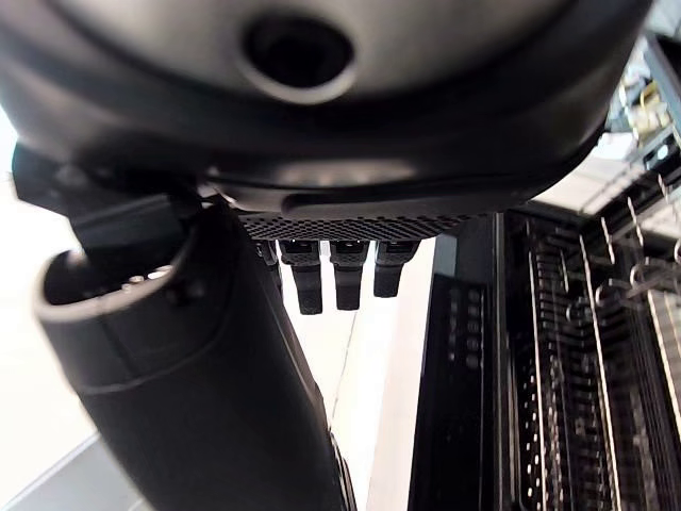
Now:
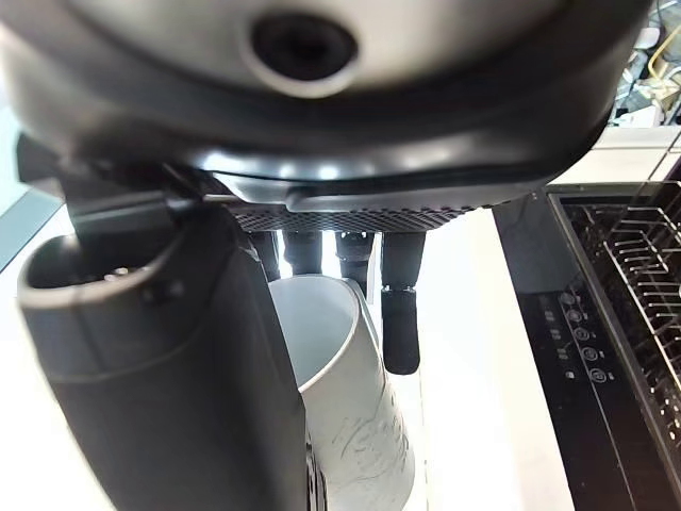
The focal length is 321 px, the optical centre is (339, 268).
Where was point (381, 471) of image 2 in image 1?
hidden
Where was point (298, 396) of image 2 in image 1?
on the gripper
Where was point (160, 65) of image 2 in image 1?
on the gripper
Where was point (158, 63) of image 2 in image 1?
on the gripper
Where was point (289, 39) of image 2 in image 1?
on the gripper
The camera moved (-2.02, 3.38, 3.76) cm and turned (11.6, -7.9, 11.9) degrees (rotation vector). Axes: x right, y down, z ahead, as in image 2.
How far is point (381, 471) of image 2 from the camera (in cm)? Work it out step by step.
Same point in image 1: hidden, so can't triangulate
Depth ≈ 13.8 cm
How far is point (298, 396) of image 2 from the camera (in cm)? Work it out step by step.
Same point in image 1: it moves with the camera, so can't triangulate
Depth ≈ 8.1 cm
